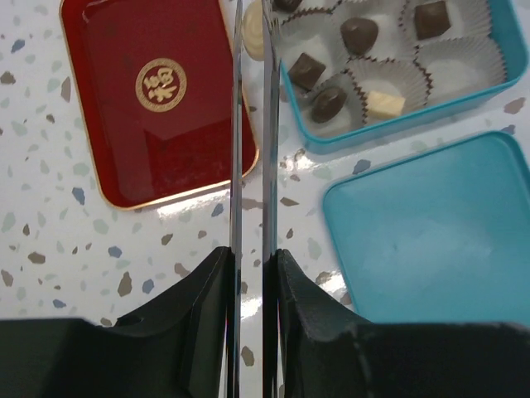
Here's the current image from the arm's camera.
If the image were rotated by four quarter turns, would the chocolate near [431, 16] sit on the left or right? right
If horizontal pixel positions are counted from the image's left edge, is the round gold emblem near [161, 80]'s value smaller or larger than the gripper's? smaller
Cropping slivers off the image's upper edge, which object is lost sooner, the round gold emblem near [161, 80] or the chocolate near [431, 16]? the chocolate
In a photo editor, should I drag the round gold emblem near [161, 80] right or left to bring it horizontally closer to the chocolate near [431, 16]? right
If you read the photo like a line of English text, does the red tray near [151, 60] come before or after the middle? before
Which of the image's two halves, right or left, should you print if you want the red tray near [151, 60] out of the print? right
